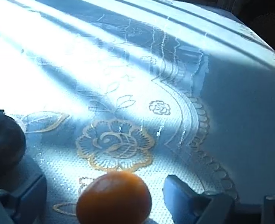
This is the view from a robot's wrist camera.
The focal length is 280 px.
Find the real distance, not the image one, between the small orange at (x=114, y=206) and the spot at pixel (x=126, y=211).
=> 0.006 m
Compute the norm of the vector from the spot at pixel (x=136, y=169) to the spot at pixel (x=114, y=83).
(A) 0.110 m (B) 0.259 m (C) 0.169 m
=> A
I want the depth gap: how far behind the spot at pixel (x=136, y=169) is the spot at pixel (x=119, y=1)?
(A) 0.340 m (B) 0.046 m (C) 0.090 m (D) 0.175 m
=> A
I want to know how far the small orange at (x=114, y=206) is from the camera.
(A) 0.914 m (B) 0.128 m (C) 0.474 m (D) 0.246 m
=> B
